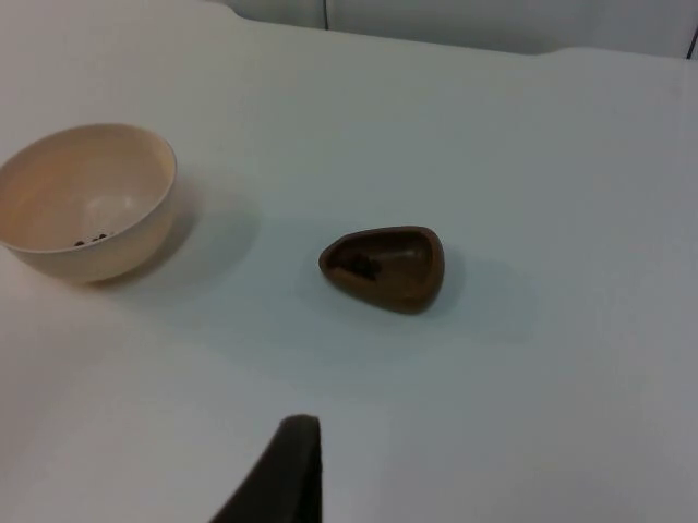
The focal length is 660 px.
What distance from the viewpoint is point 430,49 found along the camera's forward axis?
732 millimetres

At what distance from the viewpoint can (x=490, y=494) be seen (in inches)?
15.72

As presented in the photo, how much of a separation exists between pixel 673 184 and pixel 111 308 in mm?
471

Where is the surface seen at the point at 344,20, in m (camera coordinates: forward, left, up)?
(0.780, 0.004, 0.304)

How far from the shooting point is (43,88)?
2.356 feet

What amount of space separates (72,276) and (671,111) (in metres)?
0.550

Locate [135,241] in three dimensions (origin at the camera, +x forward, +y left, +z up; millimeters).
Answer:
(485, 154, 29)

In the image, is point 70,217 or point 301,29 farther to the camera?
point 301,29

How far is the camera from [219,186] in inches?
23.55

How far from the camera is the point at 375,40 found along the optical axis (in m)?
0.751

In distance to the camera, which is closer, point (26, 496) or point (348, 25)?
point (26, 496)

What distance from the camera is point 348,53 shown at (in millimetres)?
735

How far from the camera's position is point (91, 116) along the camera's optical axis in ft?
2.236

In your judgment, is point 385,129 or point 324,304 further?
point 385,129

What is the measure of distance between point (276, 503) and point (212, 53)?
0.735m

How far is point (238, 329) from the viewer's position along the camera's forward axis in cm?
49.2

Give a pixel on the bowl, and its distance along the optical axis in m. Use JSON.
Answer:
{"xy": [67, 185], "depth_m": 0.563}

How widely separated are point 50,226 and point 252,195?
0.166m

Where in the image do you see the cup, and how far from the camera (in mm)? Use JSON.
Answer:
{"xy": [408, 267], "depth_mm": 508}
